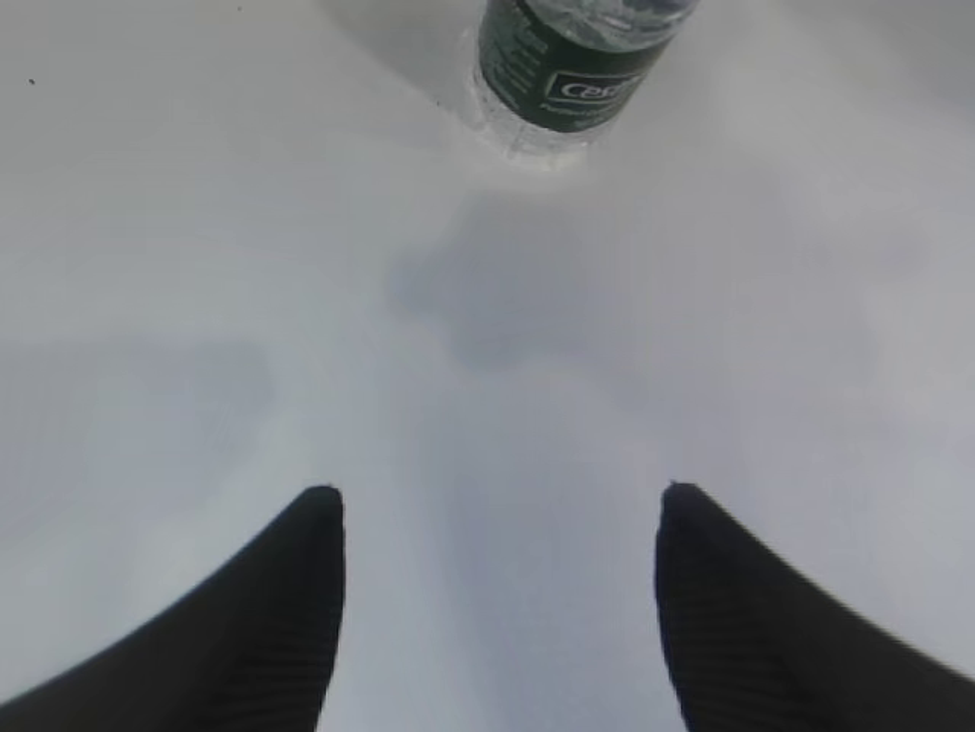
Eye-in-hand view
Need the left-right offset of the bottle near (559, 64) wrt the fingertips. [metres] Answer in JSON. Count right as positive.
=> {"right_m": 0.016}
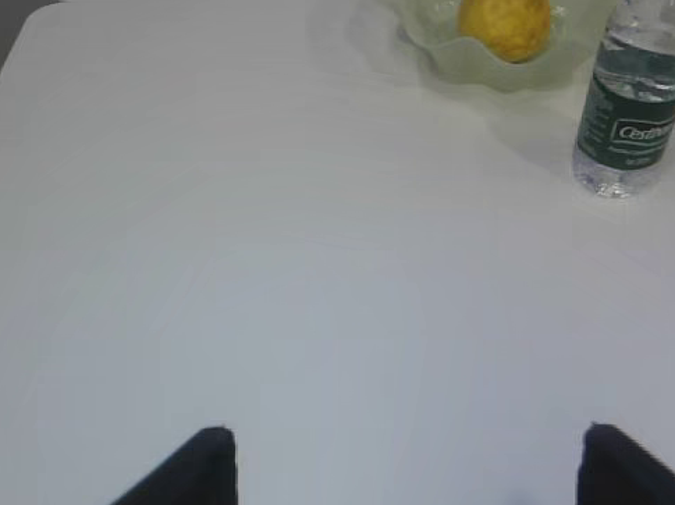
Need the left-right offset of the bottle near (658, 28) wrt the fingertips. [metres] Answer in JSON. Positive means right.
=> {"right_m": 0.133}
